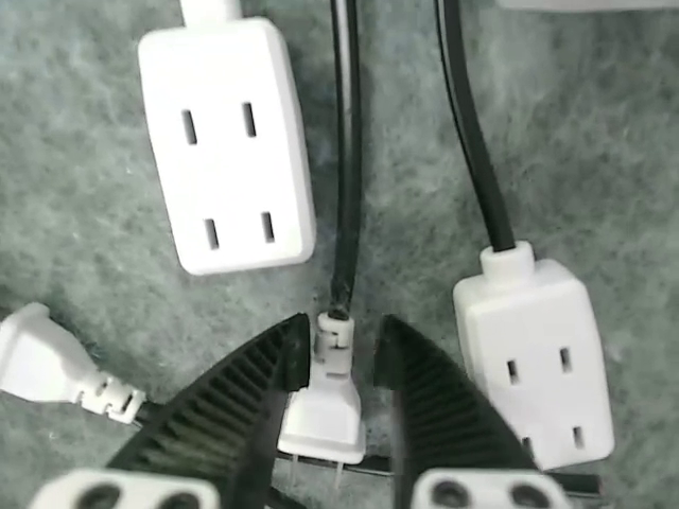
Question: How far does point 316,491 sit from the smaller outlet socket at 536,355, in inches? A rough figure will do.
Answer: 3 in

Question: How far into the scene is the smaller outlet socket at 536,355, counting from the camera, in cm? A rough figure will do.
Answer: 12 cm

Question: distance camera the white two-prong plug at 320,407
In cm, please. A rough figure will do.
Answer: 12 cm

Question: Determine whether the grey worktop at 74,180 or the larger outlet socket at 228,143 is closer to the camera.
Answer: the larger outlet socket

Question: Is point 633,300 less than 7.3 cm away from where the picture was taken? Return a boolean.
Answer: false

